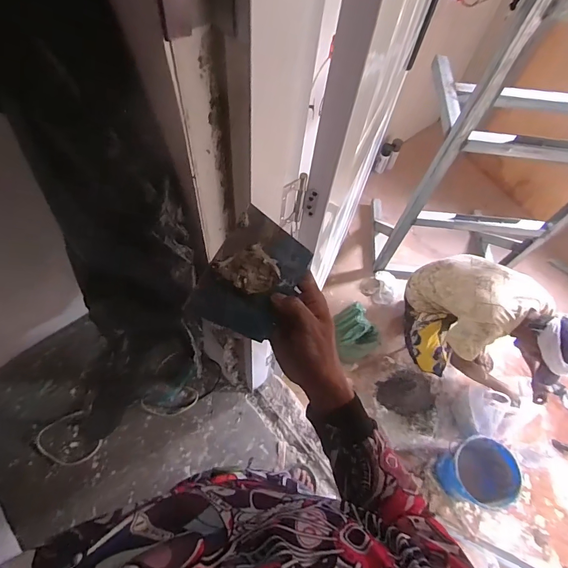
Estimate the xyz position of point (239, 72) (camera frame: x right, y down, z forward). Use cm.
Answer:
(-4.1, -19.4, 34.5)

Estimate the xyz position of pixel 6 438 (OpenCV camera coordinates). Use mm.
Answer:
(-969, 541, 1316)

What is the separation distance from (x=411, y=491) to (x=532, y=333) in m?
1.18

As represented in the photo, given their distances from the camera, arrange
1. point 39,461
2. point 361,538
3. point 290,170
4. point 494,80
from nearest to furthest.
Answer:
1. point 361,538
2. point 290,170
3. point 494,80
4. point 39,461

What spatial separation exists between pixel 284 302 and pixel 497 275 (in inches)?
54.90

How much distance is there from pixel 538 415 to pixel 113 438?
74.69 inches

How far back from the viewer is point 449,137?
4.284 feet

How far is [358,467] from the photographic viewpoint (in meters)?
0.43

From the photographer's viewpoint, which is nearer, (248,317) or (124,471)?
(248,317)

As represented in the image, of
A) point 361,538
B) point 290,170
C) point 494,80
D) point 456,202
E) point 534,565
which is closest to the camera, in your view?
point 361,538

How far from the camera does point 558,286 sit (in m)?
2.37

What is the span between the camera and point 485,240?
6.946 feet

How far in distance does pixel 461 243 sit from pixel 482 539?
59.97 inches

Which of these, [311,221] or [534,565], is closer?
[311,221]

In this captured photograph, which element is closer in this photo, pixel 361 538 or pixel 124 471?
pixel 361 538

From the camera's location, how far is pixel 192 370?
146.6cm

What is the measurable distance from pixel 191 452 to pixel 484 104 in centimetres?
152.0

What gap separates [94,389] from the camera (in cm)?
143.1

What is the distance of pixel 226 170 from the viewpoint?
0.49 m

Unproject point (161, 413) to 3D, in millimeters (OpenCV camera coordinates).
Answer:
(-461, 487, 1415)

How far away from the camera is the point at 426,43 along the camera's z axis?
2.16 meters

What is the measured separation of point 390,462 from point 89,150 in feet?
1.63

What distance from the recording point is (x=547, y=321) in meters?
1.38
